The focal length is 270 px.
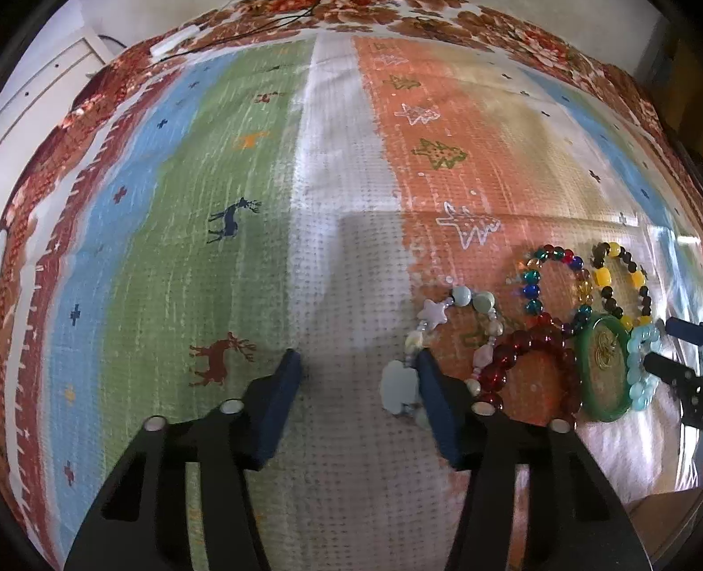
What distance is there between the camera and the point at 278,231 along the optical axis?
146 mm

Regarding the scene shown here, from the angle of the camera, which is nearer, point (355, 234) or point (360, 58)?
point (355, 234)

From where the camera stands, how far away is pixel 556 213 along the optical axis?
0.523 feet

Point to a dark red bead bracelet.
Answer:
[526,348]

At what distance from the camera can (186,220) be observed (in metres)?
0.151

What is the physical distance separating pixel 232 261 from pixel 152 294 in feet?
0.181

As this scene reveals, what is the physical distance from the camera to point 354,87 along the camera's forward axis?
0.739ft

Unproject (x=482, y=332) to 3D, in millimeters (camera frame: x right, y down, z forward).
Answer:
(66, 23, 124)

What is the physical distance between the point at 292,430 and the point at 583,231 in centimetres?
23.7

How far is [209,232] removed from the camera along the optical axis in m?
0.146

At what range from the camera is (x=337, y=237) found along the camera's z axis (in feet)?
0.474

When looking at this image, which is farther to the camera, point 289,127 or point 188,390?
point 289,127

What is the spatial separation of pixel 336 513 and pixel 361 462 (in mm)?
27

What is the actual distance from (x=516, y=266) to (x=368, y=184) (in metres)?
0.103

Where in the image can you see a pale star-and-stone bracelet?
(441, 307)

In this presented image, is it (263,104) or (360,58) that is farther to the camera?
(360,58)

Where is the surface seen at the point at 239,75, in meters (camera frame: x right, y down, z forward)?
(-0.145, -0.268, 0.252)

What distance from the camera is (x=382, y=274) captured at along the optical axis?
13.6 cm

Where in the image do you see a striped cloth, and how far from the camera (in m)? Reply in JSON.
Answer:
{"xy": [344, 263], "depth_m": 0.138}

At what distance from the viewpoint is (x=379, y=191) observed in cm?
16.1
